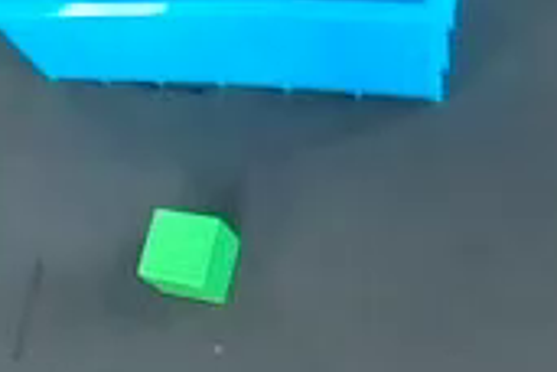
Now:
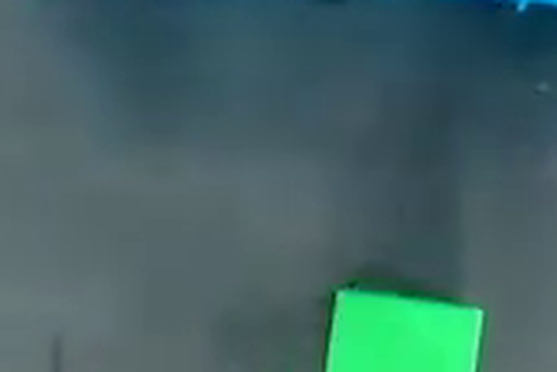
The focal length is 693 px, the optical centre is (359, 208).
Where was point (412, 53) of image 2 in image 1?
[235, 118]
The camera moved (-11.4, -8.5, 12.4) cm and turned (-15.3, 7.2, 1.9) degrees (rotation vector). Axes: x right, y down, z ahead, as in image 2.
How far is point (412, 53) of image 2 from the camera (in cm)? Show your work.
In image 1: (235, 118)
Lens distortion: small
Without the rotation = (235, 118) rotated by (15.3, -7.2, -1.9) degrees = (122, -82)
Disparity in x = 122 - 412 = -290 px
Pixels from centre = 122 - 359 = -237 px
Depth = (focal length * move right - pixels from centre * move ahead) / disparity = (693 * (-11.4) - (-237) * 12.4) / (-290) = (-7900.2 - (-2938.8)) / (-290) = -4961.4 / (-290) = 17.1 cm
